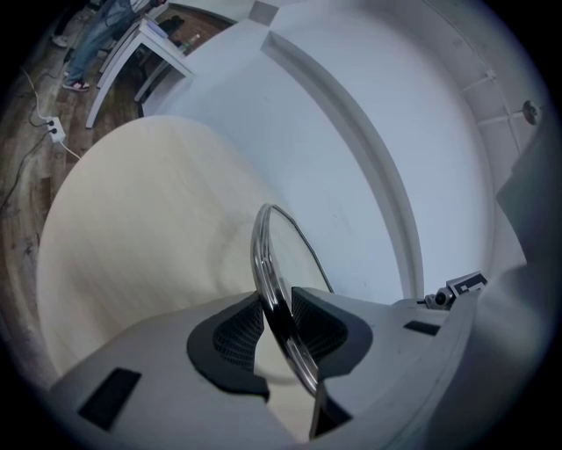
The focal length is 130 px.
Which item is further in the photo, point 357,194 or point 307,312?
point 357,194

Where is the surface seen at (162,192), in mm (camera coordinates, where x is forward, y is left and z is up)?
(107, 121, 31)

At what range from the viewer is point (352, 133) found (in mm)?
757

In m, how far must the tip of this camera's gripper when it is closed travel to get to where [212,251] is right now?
0.091

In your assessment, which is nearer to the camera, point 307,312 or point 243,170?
point 307,312

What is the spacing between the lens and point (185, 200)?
135 mm

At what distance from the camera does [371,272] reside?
0.927 meters

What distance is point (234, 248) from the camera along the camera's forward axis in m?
0.178

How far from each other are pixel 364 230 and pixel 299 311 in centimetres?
99.6

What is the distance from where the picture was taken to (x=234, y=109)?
806 millimetres

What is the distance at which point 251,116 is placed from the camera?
0.811 metres

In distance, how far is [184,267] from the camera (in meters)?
0.098

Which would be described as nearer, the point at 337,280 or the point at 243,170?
the point at 243,170

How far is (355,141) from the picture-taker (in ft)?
2.513

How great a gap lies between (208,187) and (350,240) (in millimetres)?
966

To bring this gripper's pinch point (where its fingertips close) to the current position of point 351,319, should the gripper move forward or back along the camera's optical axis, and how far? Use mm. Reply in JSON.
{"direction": "back", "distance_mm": 59}

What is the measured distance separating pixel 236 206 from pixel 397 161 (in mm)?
964

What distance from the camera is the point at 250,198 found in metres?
0.340

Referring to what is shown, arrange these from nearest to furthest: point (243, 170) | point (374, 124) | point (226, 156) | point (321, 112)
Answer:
point (226, 156)
point (243, 170)
point (374, 124)
point (321, 112)

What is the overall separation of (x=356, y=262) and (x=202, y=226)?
108.4 cm

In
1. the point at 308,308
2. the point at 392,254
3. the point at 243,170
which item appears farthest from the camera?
the point at 392,254

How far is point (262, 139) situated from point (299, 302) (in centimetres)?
100.6

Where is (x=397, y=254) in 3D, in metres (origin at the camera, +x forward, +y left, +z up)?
(0.876, -0.972, -0.257)

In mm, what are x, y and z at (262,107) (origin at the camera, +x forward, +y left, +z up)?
(792, 133, 858)

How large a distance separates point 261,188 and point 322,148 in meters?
0.609

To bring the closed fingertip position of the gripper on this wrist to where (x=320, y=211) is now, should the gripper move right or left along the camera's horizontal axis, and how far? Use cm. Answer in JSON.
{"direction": "right", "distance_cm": 27.3}

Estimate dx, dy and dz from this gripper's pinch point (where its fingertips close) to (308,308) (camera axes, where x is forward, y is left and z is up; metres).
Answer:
(-0.036, -0.010, 0.000)
